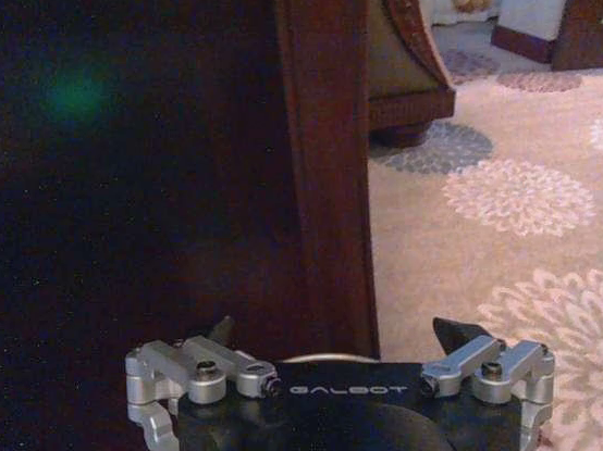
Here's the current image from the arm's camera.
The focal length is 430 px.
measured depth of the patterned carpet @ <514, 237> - 87.9 cm
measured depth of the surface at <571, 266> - 79.0 cm
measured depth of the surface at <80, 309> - 38.9 cm
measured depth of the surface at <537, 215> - 93.2 cm
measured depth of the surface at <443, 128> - 135.5 cm
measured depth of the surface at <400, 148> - 125.7 cm
